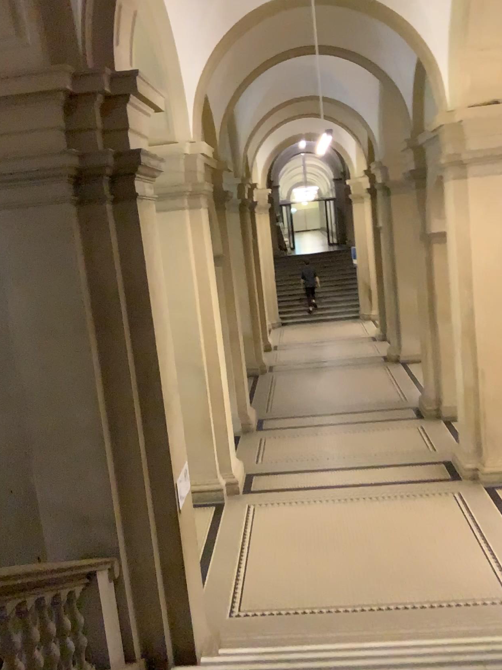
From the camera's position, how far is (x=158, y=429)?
4.73 metres

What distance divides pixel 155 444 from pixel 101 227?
1605 mm

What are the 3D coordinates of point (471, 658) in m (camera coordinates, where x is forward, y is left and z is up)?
(4.19, -1.42, -2.08)

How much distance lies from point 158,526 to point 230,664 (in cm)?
106

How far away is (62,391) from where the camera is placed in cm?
432

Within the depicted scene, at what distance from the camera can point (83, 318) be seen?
4.26 metres

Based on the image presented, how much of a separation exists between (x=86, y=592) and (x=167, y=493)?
0.96m

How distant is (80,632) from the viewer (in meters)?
4.01

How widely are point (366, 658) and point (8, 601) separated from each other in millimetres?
2489

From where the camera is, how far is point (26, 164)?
13.3 ft

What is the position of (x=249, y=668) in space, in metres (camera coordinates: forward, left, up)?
(4.42, 0.01, -2.27)

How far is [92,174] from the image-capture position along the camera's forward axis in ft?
14.0

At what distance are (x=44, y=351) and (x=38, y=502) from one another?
1.09 m

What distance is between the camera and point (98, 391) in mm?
4410

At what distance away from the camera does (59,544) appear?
4.54m

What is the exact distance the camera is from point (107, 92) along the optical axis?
4166mm

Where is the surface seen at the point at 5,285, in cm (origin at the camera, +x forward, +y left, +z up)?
(429, 164, 33)
